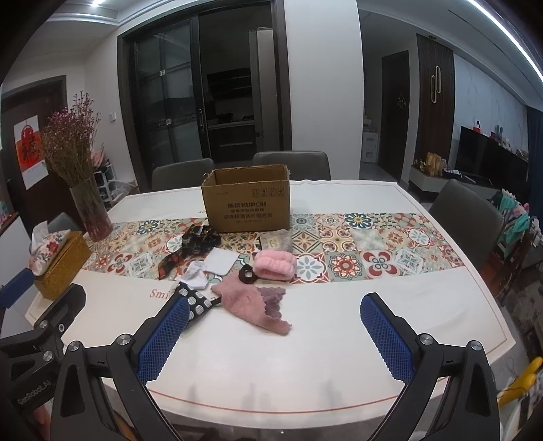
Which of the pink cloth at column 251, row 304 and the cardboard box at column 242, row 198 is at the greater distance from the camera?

The farther one is the cardboard box.

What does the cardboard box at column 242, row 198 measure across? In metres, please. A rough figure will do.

I'd say 0.23 metres.

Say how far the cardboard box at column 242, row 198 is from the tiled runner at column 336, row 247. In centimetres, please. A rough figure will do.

Somewhere around 28 centimetres.

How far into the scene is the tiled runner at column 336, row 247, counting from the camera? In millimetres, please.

526 millimetres.

